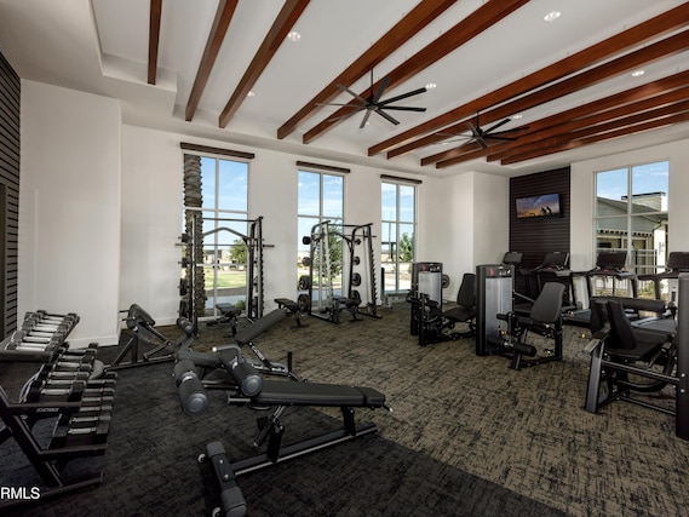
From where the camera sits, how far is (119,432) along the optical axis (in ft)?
8.15

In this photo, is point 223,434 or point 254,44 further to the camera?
point 254,44

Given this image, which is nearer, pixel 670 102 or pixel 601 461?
pixel 601 461

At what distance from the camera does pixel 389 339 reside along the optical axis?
533 cm

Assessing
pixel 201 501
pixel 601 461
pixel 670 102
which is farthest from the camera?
pixel 670 102

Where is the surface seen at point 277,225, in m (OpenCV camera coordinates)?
(-1.39, -0.68, 7.34)

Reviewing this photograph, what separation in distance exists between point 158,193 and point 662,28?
22.9 feet

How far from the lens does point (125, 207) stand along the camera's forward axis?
231 inches

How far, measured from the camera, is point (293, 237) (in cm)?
753

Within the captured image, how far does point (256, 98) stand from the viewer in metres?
5.70

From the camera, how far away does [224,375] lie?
3.35m

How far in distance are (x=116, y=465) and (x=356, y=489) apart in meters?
1.44

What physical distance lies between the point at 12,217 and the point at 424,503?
16.8ft

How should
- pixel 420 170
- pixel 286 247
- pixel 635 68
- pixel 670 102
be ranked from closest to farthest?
pixel 635 68 → pixel 670 102 → pixel 286 247 → pixel 420 170

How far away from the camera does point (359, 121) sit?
6594mm

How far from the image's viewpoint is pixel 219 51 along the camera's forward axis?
4313mm

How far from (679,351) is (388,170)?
719 centimetres

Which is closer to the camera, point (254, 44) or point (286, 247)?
point (254, 44)

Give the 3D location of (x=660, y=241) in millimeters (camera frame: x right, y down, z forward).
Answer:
(6379, -341, 7258)

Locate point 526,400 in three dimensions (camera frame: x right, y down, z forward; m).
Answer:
(1.59, 1.24, 3.14)

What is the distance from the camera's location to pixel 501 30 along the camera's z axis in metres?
3.91

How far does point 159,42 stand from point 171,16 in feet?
1.41

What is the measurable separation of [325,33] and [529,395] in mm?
4285
